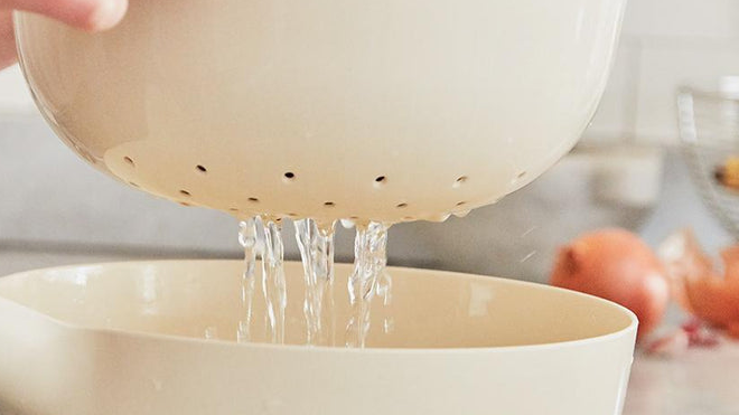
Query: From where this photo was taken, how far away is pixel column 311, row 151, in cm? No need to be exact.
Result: 72 cm
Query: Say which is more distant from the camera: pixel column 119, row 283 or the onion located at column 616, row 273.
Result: the onion located at column 616, row 273
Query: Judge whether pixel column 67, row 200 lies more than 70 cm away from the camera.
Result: yes
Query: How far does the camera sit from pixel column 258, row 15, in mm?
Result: 704 mm
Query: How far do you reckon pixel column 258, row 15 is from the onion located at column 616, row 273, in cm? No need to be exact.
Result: 70 cm
